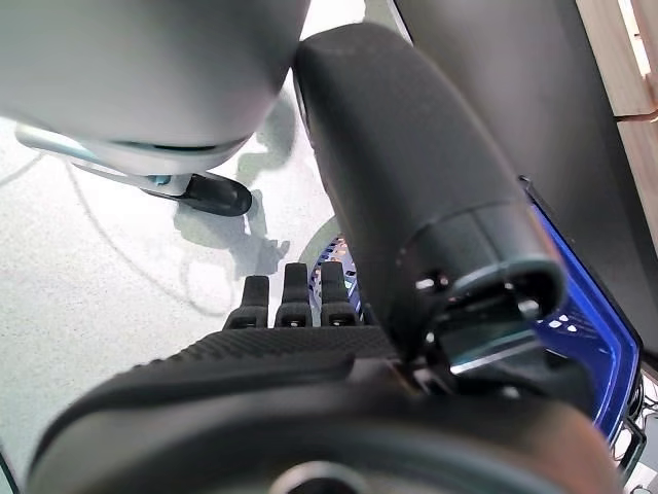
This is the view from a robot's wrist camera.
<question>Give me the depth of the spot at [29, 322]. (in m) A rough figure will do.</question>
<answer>0.49 meters</answer>
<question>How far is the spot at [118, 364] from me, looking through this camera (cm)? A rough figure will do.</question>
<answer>54 centimeters</answer>
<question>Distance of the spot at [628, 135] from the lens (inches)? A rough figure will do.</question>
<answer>13 inches</answer>
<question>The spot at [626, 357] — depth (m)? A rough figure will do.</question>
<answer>0.45 meters</answer>
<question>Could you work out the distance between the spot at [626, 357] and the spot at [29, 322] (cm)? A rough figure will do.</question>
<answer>92 centimeters</answer>
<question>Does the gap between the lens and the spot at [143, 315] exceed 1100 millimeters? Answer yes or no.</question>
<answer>no</answer>
